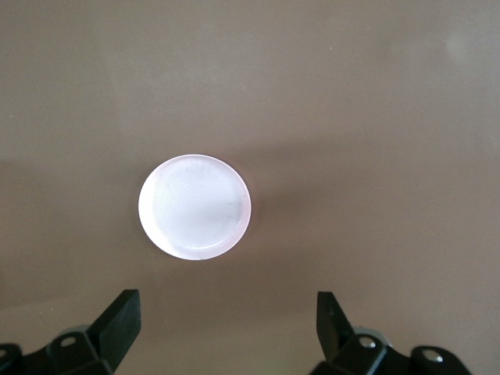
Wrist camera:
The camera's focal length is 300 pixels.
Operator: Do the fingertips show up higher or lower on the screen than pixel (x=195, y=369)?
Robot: higher
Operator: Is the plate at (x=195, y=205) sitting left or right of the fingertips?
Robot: left
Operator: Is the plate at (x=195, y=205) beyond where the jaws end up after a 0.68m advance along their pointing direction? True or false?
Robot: false
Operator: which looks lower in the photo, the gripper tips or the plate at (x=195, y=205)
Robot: the gripper tips
